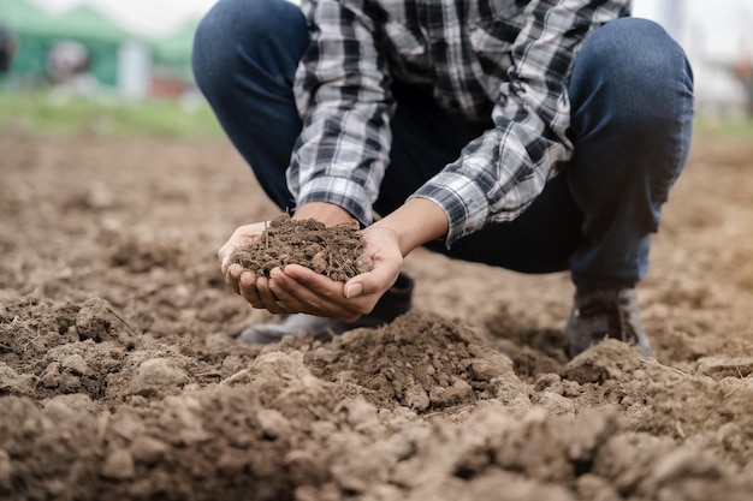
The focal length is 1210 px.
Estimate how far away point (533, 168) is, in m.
1.43
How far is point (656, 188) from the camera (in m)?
1.54
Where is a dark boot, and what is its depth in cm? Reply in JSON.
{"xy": [606, 320], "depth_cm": 161.9}
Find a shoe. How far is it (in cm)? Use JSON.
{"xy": [335, 326], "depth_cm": 163.9}
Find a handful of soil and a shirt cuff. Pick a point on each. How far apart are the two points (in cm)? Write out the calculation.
Handful of soil: at (307, 249), depth: about 131.1 cm
Shirt cuff: at (457, 203), depth: about 137.6 cm
Difference across the image: about 17.6 cm
Depth difference = 137.6 - 131.1 = 6.5 cm
Distance = sqrt(difference across the image^2 + depth difference^2) = sqrt(17.6^2 + 6.5^2) = 18.8 cm
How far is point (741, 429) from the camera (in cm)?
119.6
